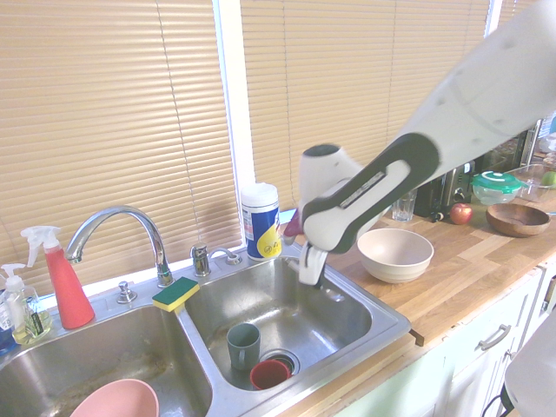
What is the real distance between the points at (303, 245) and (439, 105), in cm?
36.3
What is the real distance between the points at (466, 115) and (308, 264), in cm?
37.9
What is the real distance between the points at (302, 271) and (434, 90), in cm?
39.6
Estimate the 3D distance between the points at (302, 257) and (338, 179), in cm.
16.8
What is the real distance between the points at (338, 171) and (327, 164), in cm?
2.4
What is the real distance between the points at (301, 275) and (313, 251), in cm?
5.7
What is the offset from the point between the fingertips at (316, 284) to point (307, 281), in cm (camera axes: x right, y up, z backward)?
-3.3, 3.6, 14.0
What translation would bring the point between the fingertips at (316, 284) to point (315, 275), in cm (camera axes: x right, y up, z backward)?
-1.7, 4.8, 14.0
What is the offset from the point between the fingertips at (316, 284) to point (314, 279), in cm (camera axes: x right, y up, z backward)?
-2.0, 4.2, 14.3
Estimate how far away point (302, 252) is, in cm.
67.3
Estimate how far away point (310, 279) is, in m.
0.68
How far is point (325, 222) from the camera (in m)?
0.54
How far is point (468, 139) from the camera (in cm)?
41.6
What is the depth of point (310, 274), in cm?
67.8
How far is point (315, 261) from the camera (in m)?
0.67
